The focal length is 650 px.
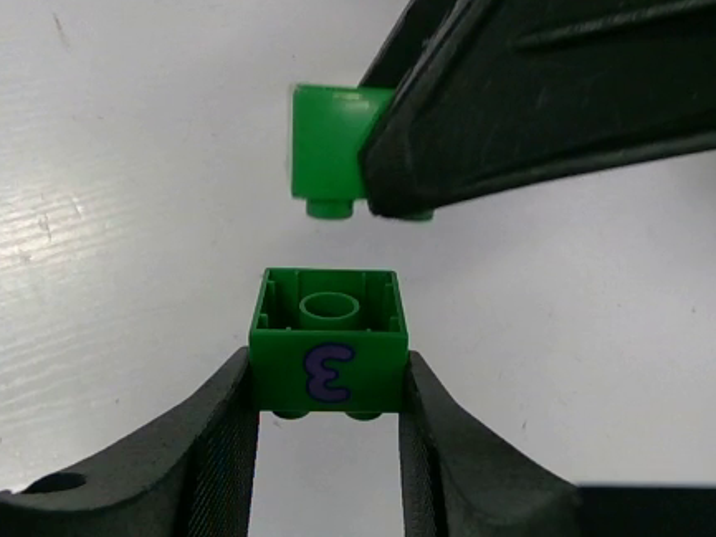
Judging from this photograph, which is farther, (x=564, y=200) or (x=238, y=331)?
(x=564, y=200)

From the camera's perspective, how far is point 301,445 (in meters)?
0.337

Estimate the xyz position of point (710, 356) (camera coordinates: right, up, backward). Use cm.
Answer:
(23.2, -5.8, -42.3)

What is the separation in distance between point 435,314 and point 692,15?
272mm

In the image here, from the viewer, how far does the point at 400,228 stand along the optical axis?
0.359 meters

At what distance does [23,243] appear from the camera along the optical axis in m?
0.299

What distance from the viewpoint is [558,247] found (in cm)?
39.0

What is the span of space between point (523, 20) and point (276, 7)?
271 mm

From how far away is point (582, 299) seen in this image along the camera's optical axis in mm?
394

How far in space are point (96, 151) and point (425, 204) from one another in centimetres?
25.0

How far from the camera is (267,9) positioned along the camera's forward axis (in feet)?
1.114

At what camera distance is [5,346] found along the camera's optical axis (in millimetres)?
295

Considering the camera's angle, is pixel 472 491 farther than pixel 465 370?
No

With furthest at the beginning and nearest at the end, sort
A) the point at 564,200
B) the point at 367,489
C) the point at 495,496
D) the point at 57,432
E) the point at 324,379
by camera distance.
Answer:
the point at 564,200, the point at 367,489, the point at 57,432, the point at 324,379, the point at 495,496

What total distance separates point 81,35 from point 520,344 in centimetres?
28.5

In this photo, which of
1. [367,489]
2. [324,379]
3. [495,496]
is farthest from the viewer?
[367,489]

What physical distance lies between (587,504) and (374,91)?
0.081 metres

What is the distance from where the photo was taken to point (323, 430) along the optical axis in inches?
13.42

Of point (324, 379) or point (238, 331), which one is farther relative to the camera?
point (238, 331)

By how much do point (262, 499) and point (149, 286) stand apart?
0.123 m

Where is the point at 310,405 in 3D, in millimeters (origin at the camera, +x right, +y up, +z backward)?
(-10, -29, -134)

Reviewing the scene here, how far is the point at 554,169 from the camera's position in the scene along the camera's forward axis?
0.337ft

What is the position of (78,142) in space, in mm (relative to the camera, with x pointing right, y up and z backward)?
(-133, 60, -308)
